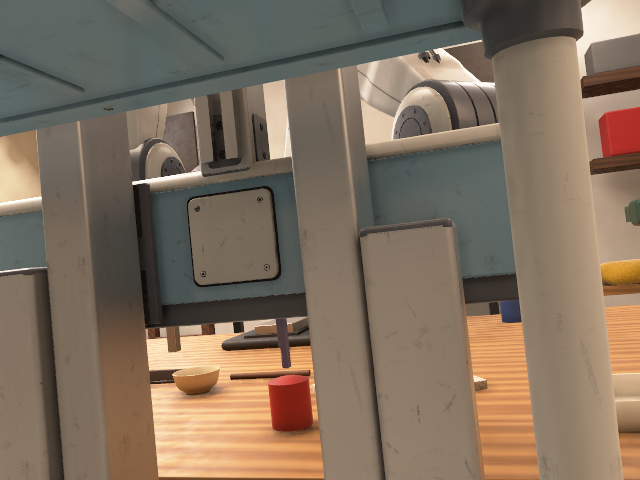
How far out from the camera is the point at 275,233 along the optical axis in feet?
1.44

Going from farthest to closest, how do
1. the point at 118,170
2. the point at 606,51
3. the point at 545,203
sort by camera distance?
1. the point at 606,51
2. the point at 118,170
3. the point at 545,203

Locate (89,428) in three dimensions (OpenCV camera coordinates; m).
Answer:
(-0.167, 0.136, 0.394)

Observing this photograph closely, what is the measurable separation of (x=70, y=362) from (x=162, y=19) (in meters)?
0.29

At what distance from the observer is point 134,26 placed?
218 mm

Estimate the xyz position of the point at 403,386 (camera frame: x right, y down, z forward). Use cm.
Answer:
(4.9, 8.6, 32.1)

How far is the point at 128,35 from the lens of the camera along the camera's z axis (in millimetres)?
226

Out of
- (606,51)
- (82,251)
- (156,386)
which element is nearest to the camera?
(82,251)

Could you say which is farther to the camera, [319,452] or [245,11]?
[319,452]

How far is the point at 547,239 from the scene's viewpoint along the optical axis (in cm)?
21.0

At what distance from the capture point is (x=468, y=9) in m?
0.22

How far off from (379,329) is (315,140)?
126mm

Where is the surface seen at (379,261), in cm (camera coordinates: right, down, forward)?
(3.6, 1.3, 32.6)

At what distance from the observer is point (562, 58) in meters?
0.21

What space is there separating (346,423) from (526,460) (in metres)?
0.45

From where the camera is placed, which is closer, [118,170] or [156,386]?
[118,170]

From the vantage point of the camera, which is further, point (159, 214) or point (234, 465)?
point (234, 465)

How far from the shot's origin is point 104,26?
0.707 ft

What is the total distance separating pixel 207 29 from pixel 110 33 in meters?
0.04

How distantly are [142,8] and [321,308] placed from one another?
208 mm

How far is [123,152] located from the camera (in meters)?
0.45

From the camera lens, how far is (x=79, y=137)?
0.40 meters

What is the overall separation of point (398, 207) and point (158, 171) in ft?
0.99
